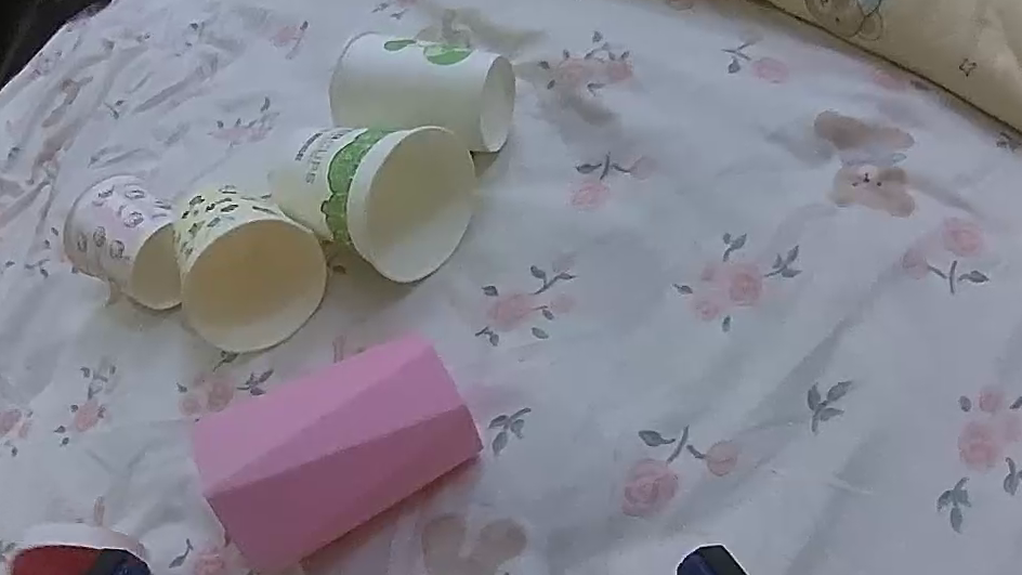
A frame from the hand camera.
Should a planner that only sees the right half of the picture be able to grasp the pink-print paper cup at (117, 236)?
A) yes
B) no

B

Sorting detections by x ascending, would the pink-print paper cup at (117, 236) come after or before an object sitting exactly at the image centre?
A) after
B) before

B

